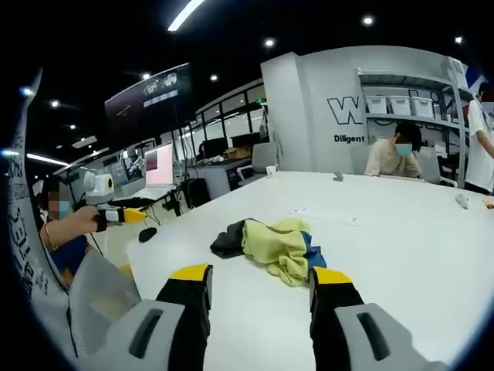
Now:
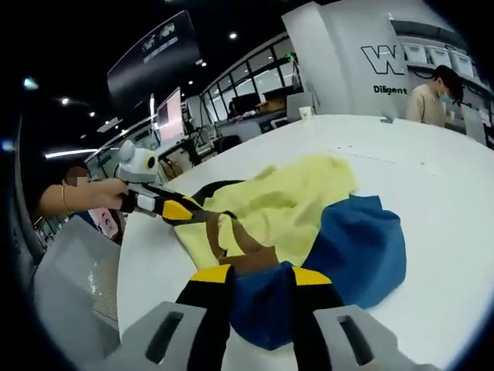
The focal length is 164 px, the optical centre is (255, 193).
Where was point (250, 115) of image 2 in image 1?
[218, 161]
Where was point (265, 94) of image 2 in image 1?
[232, 138]
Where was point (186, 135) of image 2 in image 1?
[174, 186]
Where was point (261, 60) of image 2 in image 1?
[233, 103]
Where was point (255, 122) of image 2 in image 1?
[222, 168]
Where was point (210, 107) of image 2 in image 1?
[178, 143]
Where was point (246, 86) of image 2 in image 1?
[216, 126]
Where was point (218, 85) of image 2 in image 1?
[189, 122]
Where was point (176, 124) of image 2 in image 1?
[165, 173]
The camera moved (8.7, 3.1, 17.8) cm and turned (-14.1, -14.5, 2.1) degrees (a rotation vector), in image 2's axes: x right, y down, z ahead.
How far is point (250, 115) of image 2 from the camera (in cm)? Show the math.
Match in image 1: (218, 161)
Lens distortion: too large to triangulate
Depth by eye ≈ 224.9 cm
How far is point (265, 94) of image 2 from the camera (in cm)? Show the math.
Match in image 1: (232, 138)
Lens distortion: too large to triangulate
Depth by eye ≈ 347.3 cm
